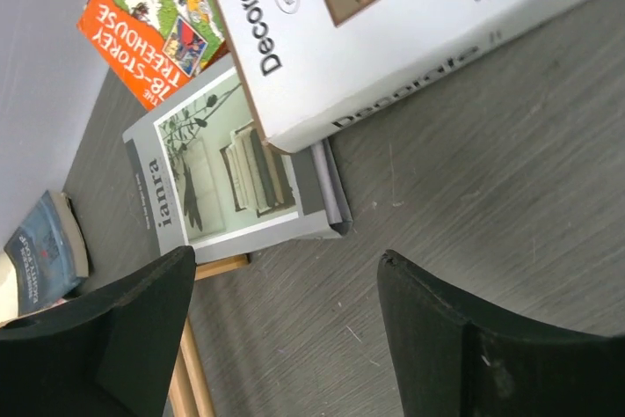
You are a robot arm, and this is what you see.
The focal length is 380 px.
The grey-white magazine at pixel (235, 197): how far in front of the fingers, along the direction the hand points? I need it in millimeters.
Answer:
~132 mm.
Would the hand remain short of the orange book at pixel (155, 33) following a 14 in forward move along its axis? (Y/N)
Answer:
N.
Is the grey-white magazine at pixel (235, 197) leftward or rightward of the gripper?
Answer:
Left.
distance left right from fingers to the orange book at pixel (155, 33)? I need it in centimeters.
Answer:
Left: 12.4 cm.
